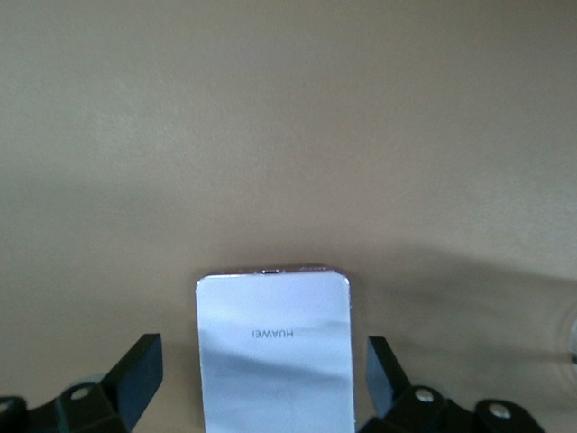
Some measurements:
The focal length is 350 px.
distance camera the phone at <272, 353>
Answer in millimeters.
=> About 172 mm
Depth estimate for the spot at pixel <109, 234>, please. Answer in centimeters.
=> About 18.3 cm
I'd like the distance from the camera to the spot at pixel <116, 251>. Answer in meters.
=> About 0.183 m
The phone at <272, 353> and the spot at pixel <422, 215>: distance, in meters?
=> About 0.103 m
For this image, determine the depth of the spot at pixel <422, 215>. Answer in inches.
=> About 7.1 in
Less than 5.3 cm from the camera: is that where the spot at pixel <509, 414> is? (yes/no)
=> No
